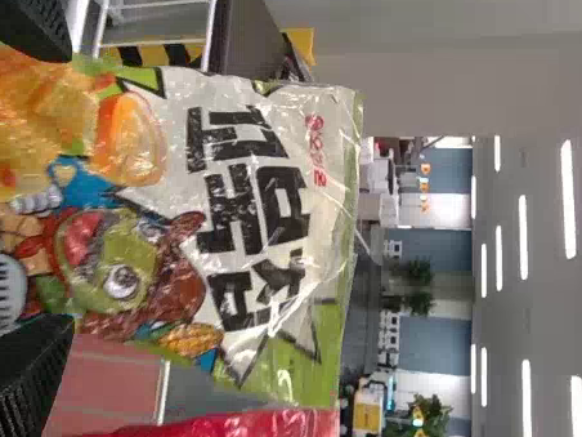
[INFO] depth order the spot at pixel 312,231 vs the spot at pixel 321,18 - farther: the spot at pixel 321,18
[INFO] camera range to the spot at pixel 265,433: 0.218 m
[INFO] less depth (the spot at pixel 341,129 vs the spot at pixel 48,143): the spot at pixel 48,143
[INFO] dist the spot at pixel 17,173 to the spot at pixel 489,83: 1.750 m
[INFO] farther from camera (the spot at pixel 489,83 vs the spot at pixel 17,173): the spot at pixel 489,83
